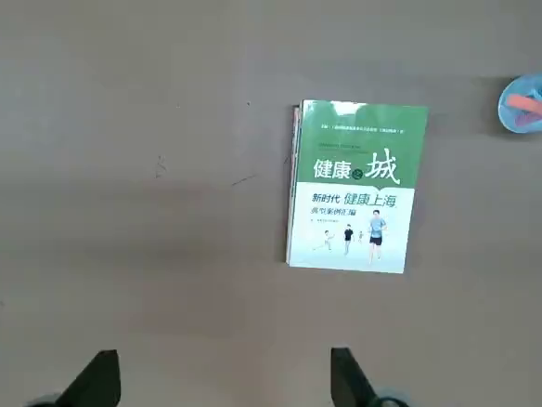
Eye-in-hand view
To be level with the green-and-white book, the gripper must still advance 15 inches.
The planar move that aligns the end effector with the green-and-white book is 6 inches right and 3 inches up.
